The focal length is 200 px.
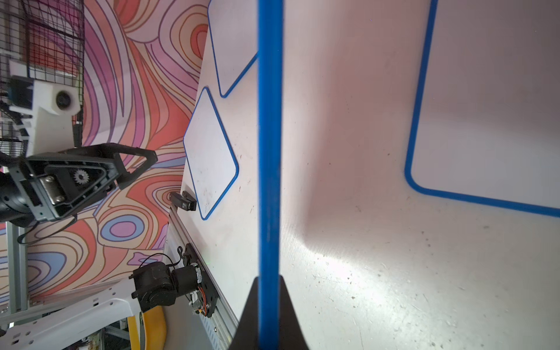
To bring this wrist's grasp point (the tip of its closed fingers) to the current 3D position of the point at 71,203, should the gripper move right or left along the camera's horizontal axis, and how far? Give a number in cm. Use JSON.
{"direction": "left", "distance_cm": 21.9}

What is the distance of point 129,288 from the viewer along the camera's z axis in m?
0.424

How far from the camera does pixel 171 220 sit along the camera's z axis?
73.8 centimetres

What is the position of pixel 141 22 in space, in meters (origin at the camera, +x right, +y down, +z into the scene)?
(-0.349, -0.384, 0.530)

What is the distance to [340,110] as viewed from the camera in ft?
0.873

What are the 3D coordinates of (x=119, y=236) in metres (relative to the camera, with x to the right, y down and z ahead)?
(-0.523, 0.197, 0.678)

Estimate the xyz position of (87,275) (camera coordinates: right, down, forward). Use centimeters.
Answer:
(-61.4, 31.6, 65.9)

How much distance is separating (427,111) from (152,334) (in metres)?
0.910

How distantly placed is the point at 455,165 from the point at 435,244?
0.236 feet

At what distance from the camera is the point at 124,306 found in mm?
406

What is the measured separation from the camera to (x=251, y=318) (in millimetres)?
64

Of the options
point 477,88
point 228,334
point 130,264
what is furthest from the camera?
point 130,264

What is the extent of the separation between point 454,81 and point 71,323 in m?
0.664

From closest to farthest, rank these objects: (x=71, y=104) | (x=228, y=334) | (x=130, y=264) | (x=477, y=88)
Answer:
1. (x=477, y=88)
2. (x=71, y=104)
3. (x=228, y=334)
4. (x=130, y=264)

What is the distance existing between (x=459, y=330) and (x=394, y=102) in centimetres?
21.1

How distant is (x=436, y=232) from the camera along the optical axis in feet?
0.618

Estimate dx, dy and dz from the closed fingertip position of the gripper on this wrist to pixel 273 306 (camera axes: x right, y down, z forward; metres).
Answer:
(0.000, -0.012, -0.034)

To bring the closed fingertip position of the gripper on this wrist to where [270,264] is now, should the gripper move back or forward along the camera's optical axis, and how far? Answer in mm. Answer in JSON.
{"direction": "back", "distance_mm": 36}

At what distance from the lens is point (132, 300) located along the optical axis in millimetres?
409

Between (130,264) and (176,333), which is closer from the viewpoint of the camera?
(176,333)

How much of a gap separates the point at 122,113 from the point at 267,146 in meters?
0.694

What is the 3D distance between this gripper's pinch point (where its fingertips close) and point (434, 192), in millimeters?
188

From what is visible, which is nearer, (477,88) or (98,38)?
(477,88)

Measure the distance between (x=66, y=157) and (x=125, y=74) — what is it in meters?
0.458

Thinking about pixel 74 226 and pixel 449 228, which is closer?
pixel 449 228

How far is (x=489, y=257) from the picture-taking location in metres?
0.164

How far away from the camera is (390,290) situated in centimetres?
21.3
